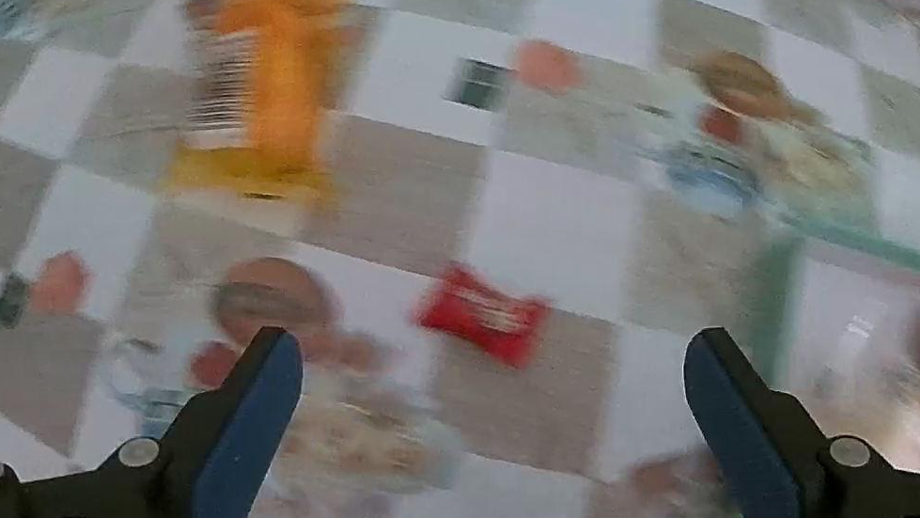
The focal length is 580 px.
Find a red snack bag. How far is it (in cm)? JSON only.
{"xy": [499, 322], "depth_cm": 19.7}
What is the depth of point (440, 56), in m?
0.263
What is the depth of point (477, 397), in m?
0.200
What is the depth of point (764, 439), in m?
0.075
